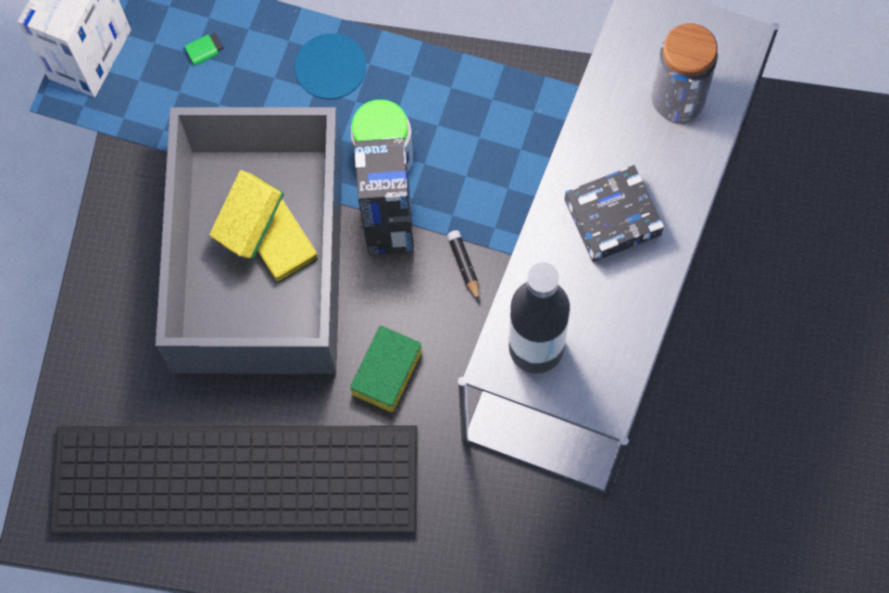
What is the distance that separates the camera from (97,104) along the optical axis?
7.481 feet

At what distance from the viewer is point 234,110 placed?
214.2cm

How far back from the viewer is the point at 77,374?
217.2cm

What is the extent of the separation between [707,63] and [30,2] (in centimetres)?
84.0

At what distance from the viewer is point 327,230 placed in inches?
82.37

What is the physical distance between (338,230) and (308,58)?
0.251m

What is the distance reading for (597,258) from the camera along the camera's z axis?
1.907 metres

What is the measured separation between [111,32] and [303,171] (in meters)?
0.302

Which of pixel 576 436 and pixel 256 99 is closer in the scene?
pixel 576 436

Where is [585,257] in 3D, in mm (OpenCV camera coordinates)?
(153, -43, 1917)

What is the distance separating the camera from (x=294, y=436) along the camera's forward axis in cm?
212.5

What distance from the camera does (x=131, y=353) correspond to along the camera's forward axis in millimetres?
2179

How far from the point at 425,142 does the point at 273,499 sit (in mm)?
496

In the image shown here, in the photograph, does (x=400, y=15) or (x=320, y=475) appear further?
(x=400, y=15)

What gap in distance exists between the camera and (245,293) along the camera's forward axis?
7.197 ft

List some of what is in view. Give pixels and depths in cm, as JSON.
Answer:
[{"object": "jar", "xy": [684, 72], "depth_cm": 184.5}]

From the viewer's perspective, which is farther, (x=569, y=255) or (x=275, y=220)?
(x=275, y=220)

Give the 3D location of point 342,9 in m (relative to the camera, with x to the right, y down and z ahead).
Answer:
(-0.172, -0.482, 2.982)
